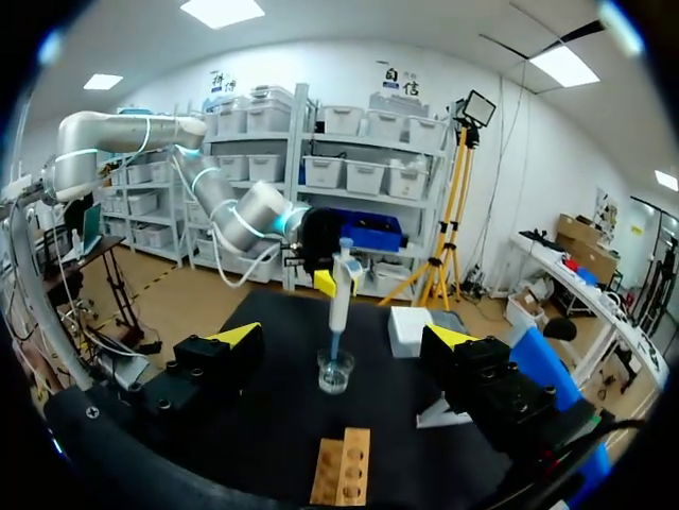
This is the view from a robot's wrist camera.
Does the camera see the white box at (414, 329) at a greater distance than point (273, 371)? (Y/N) Y
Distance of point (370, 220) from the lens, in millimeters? 2082 mm
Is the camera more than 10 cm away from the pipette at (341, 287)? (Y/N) Y
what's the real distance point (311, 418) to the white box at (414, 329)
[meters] 0.305 m
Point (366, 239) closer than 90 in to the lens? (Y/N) Y
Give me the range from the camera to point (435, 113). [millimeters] 1802 mm
